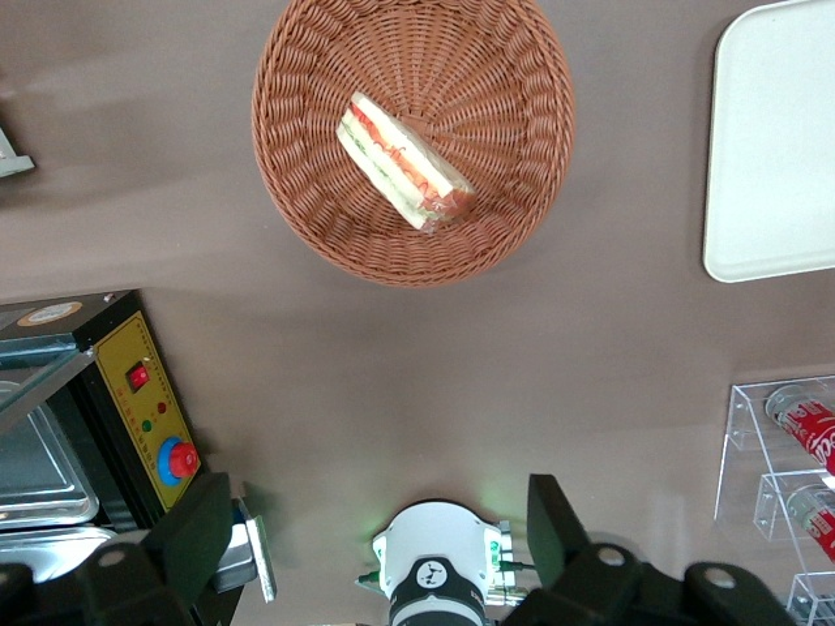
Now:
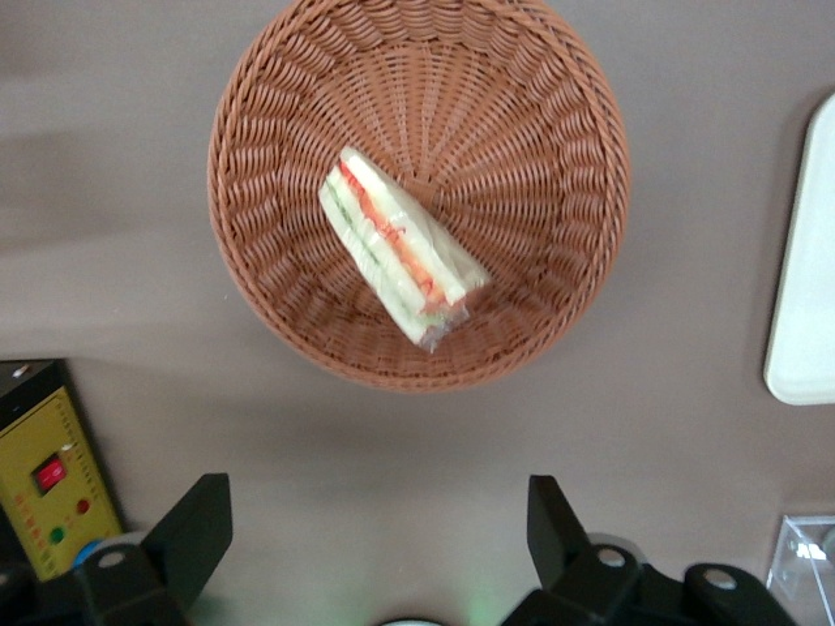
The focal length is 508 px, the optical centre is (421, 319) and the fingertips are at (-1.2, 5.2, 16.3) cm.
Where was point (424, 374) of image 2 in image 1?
[428, 272]
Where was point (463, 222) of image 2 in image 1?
[450, 147]
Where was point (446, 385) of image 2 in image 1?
[445, 278]
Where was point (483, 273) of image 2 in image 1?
[468, 184]
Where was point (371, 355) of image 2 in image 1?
[385, 260]
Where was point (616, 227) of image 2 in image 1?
[567, 139]
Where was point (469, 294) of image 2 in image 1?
[456, 191]
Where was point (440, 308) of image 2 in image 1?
[435, 201]
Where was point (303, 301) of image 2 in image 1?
[329, 222]
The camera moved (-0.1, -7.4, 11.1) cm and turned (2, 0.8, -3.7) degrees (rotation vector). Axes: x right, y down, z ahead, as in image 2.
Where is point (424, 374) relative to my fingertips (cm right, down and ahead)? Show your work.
In image 1: (428, 272)
Lens distortion: small
With the camera's turn undone = (428, 272) rotated by (-2, -0.8, 3.7) degrees = (423, 290)
Parallax in y = 290 - 374 = -84 px
Pixels from centre = 290 - 319 = -29 px
Depth = (focal length * move down - pixels from centre * move ahead) / parallax = (508 * (-7.4) - (-29) * 11.1) / (-84) = (-3759.2 - (-321.9)) / (-84) = -3437.3 / (-84) = 40.9 cm
Right of the camera = (x - centre x) * depth / focal length = (424 - 421) * 40.9 / 508 = 0.2 cm
Down from the camera = (y - centre y) * depth / focal length = (374 - 319) * 40.9 / 508 = 4.4 cm
From the fingertips = (right, down, depth) - fingertips = (0.2, 4.4, 40.9) - (-1.2, 5.2, 16.3) = (1.4, -0.8, 24.6) cm
Between the fingers? no
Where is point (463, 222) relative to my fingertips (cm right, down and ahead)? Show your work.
In image 1: (450, 147)
Lens distortion: small
With the camera's turn undone = (450, 147) rotated by (-2, -0.8, 3.7) degrees = (453, 169)
Parallax in y = 169 - 222 = -53 px
Pixels from centre = 169 - 319 = -150 px
Depth = (focal length * move down - pixels from centre * move ahead) / parallax = (508 * (-7.4) - (-150) * 11.1) / (-53) = (-3759.2 - (-1665)) / (-53) = -2094.2 / (-53) = 39.5 cm
Right of the camera = (x - centre x) * depth / focal length = (463 - 421) * 39.5 / 508 = 3.3 cm
Down from the camera = (y - centre y) * depth / focal length = (222 - 319) * 39.5 / 508 = -7.5 cm
From the fingertips = (right, down, depth) - fingertips = (3.3, -7.5, 39.5) - (-1.2, 5.2, 16.3) = (4.5, -12.7, 23.2) cm
Between the fingers? no
